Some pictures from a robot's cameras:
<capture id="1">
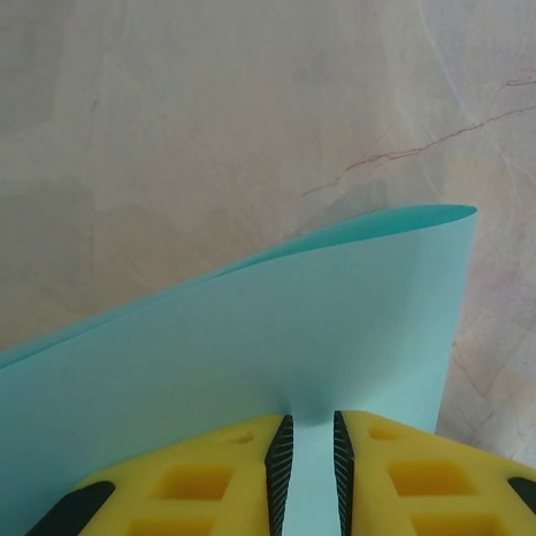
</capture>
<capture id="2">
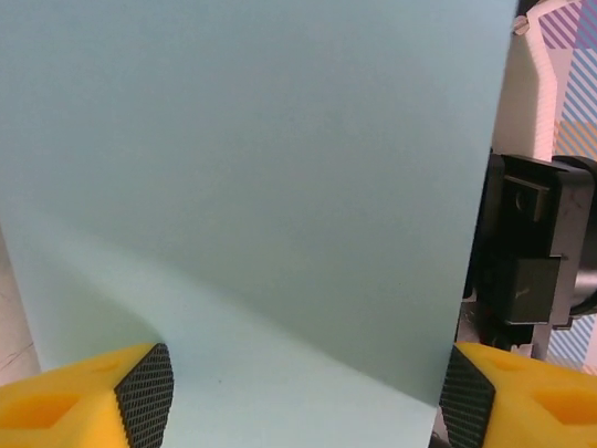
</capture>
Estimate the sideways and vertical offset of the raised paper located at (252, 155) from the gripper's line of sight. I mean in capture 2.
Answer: 0.9 centimeters left; 4.6 centimeters up
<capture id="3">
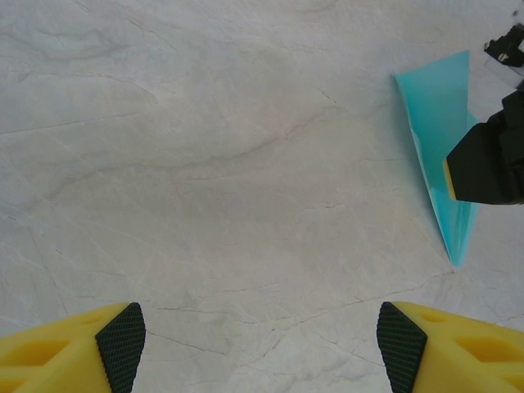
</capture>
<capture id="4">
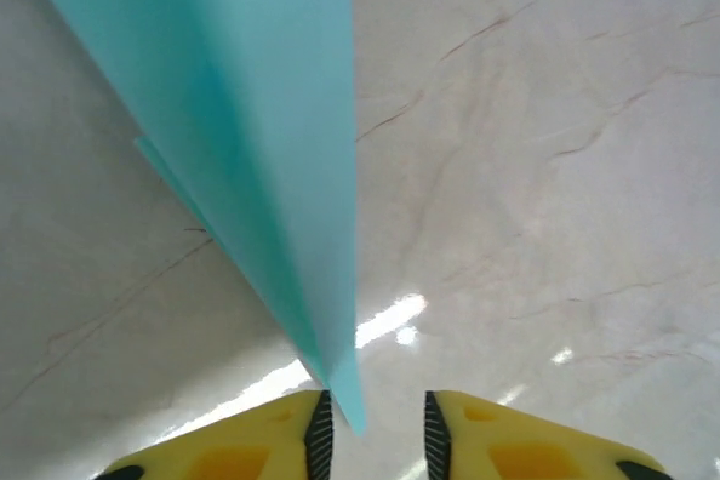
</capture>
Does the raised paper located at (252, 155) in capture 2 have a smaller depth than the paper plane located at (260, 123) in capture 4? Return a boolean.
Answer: True
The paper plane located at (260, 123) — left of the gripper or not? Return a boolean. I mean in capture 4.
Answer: True
